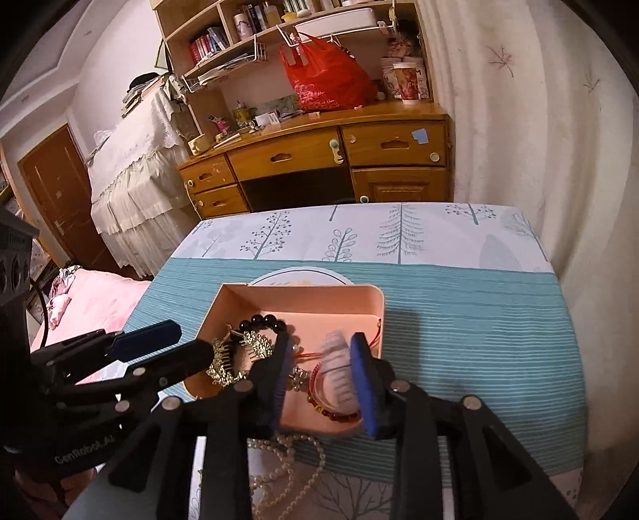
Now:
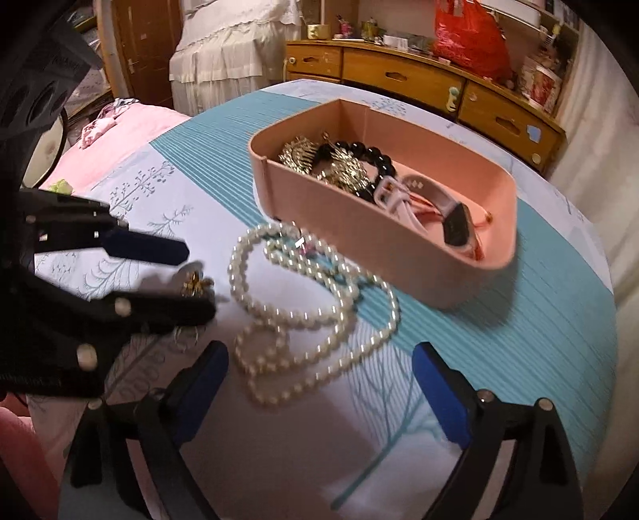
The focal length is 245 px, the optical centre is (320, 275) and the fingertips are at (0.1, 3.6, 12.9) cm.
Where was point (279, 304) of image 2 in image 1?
[254, 472]
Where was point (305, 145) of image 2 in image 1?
[219, 347]
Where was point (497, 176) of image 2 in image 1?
[369, 292]
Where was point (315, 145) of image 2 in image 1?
[226, 341]
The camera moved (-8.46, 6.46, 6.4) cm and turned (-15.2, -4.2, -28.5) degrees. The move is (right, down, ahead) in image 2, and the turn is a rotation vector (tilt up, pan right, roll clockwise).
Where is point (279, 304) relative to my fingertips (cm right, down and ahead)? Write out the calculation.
Match in image 1: (254, 472)
Lens distortion: too large to triangulate
Depth ≈ 13.3 cm
Right of the camera = (x - centre x) * depth / focal length = (279 - 320) * 13.3 / 245 = -2.2 cm
Down from the camera = (y - centre y) * depth / focal length = (304 - 275) * 13.3 / 245 = 1.6 cm
From the fingertips = (right, down, depth) - fingertips = (-2.2, 1.6, 13.3) - (0.1, 3.6, 12.9) = (-2.3, -2.0, 0.4) cm
Between the fingers? no
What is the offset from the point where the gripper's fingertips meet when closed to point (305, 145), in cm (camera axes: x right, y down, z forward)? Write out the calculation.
Match in image 1: (219, 347)
Lens distortion: too large to triangulate
Depth ≈ 17.9 cm
Right of the camera ≈ -1.3 cm
Down from the camera ≈ -10.5 cm
From the fingertips = (right, down, depth) - fingertips = (-1.3, -10.5, 17.9) - (0.1, 3.6, 12.9) = (-1.4, -14.1, 5.0) cm
Between the fingers? no
